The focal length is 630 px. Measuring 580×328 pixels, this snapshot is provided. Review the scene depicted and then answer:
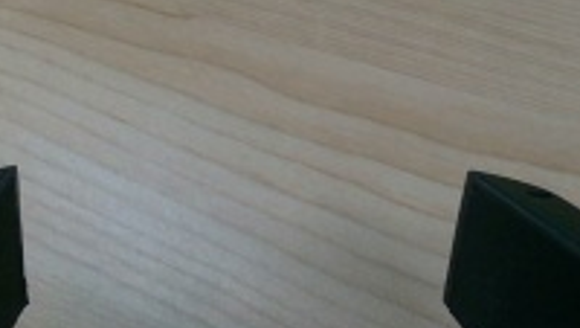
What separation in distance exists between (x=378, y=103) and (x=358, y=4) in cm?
3.9

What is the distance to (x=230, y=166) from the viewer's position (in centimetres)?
15.3

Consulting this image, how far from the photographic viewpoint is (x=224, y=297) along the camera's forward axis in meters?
0.13

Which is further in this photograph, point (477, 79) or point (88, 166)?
point (477, 79)

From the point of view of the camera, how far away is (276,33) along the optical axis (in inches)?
7.19

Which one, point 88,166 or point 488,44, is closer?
point 88,166

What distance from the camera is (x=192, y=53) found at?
0.18m

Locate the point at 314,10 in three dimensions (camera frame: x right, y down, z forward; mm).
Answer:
(6, -45, 189)

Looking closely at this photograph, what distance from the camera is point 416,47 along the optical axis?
7.14 inches

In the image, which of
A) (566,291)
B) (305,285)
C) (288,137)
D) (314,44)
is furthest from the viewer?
(314,44)

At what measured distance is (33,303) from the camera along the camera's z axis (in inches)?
5.04

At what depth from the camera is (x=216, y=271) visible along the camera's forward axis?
13.6 cm

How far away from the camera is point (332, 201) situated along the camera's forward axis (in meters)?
0.15

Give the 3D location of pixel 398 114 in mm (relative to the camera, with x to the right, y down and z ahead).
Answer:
(26, -12, 167)

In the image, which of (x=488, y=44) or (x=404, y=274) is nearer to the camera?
(x=404, y=274)

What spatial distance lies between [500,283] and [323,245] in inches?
2.14

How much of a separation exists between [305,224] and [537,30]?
9.1cm

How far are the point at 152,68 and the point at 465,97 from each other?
0.270 feet

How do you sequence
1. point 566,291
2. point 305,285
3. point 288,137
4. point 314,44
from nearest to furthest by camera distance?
point 566,291 < point 305,285 < point 288,137 < point 314,44

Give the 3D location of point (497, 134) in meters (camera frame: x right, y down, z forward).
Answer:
(0.049, -0.007, 0.164)

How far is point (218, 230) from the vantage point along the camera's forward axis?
143mm

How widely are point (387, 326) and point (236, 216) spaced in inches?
1.58
